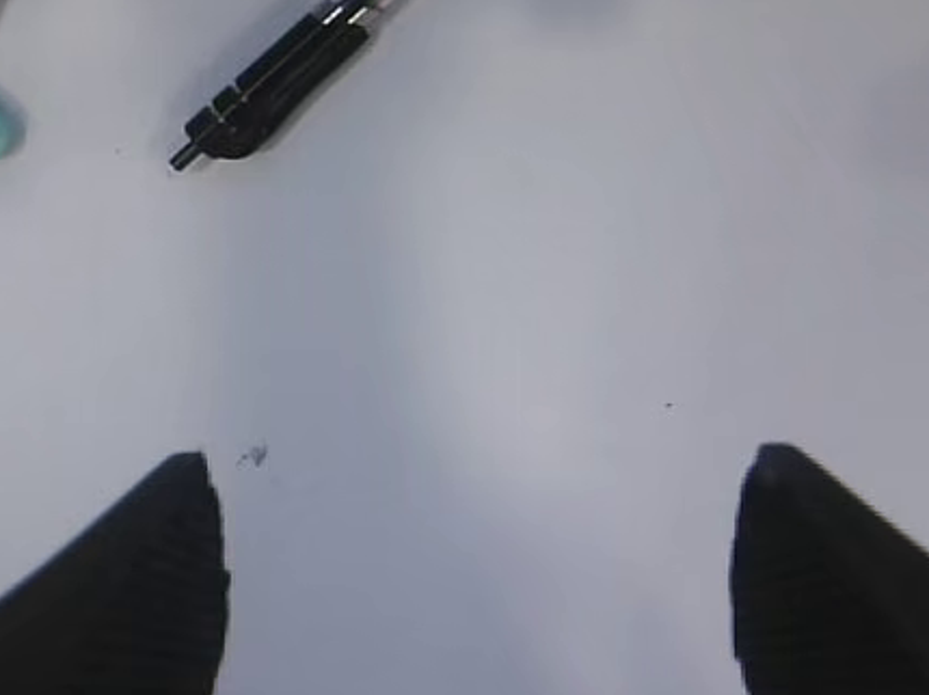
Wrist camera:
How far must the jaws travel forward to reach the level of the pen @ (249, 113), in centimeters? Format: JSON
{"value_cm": 15.1}
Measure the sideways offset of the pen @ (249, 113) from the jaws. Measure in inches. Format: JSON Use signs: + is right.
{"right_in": -2.0}
